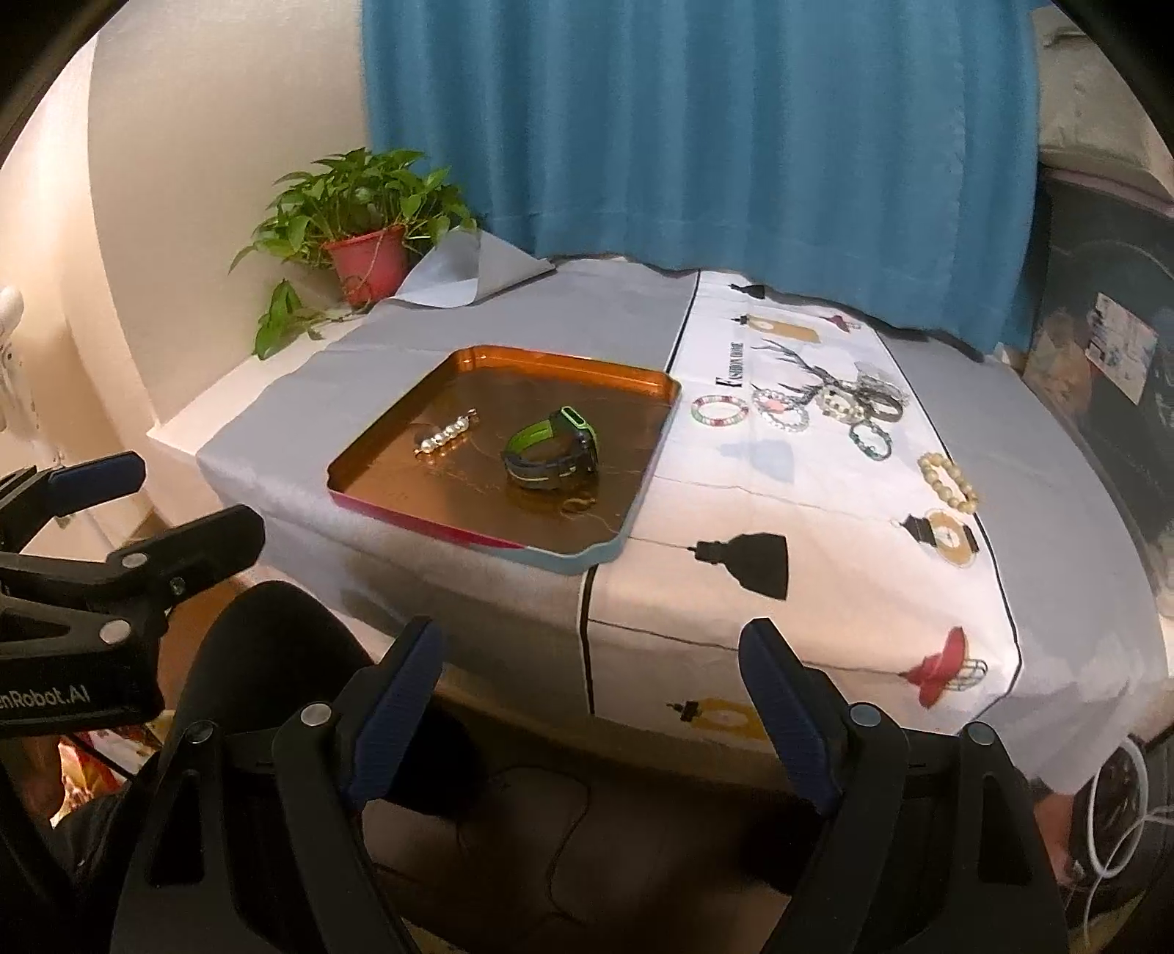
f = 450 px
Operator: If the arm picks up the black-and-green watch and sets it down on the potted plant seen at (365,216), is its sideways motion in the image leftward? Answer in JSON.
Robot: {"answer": "yes"}
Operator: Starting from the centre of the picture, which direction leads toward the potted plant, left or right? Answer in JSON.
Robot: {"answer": "left"}
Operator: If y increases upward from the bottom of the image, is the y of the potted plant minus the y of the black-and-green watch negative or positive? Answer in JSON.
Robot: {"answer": "positive"}
